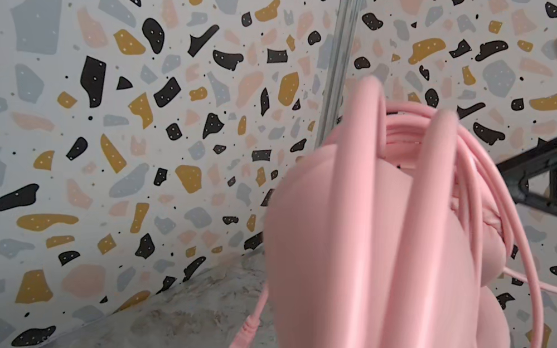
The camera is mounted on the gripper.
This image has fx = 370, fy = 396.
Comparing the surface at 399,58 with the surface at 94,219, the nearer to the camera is the surface at 94,219.
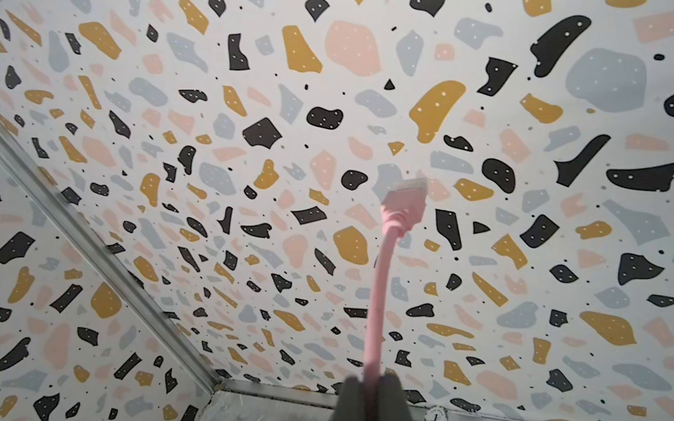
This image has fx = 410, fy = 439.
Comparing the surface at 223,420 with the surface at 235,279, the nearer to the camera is the surface at 235,279.
